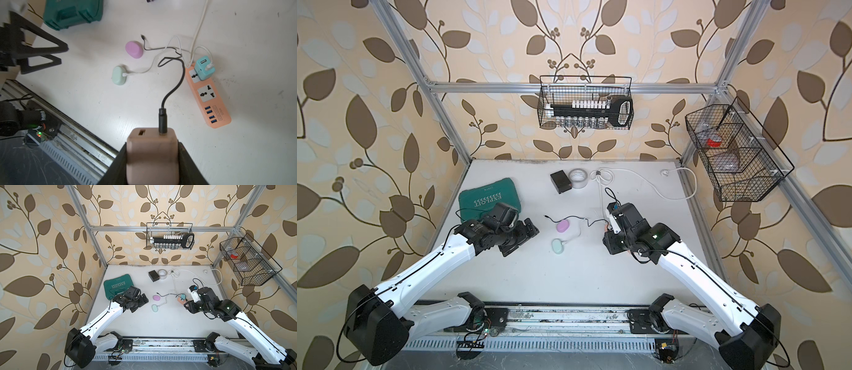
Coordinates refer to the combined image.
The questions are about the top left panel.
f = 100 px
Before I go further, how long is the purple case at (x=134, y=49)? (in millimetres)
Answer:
~61 mm.
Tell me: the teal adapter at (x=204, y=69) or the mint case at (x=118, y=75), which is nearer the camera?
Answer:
The teal adapter.
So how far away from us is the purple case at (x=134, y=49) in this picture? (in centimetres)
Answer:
~33.8 cm.
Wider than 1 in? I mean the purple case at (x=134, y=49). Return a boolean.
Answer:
True
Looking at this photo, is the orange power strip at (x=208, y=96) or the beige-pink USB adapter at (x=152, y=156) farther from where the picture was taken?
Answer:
The orange power strip.
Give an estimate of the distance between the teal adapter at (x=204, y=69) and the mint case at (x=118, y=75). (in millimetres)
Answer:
~249 mm.
